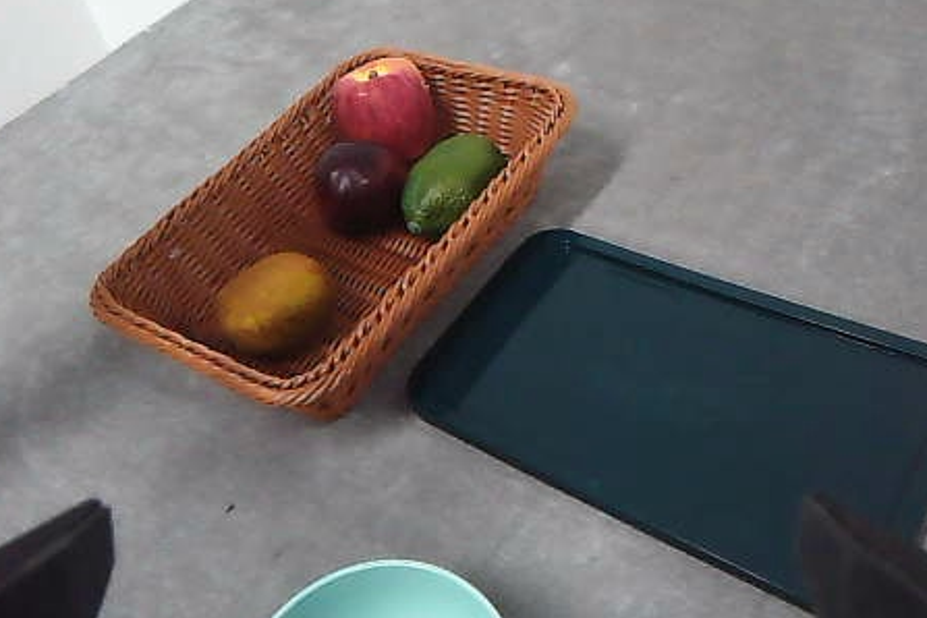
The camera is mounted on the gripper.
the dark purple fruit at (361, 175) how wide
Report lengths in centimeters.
~5.3 centimetres.
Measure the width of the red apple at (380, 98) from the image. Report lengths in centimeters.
~6.5 centimetres.
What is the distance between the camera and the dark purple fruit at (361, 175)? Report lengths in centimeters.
~58.5 centimetres.
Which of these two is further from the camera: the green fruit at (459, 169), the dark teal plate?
The green fruit.
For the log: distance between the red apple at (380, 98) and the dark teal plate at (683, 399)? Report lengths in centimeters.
~28.2 centimetres.
